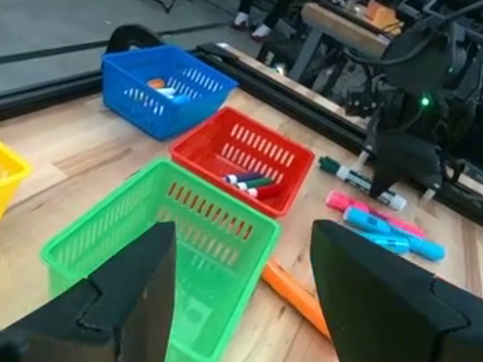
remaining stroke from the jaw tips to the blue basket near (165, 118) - 0.38 meters
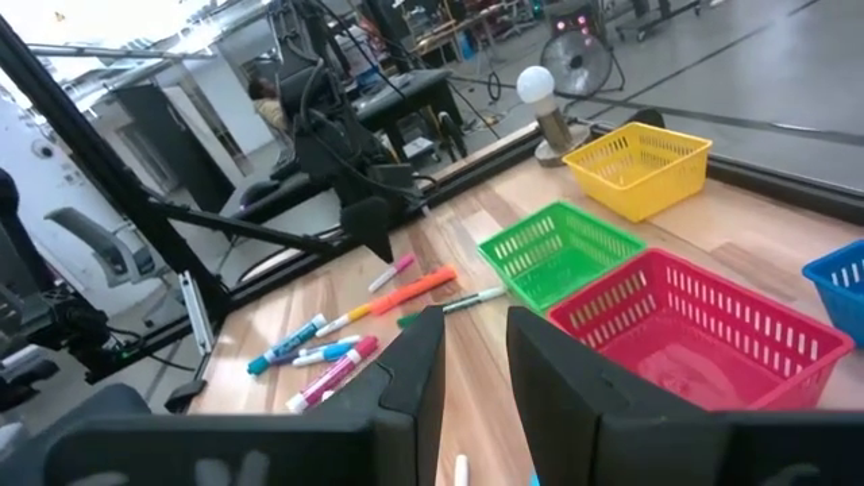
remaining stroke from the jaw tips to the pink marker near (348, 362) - 0.32 meters
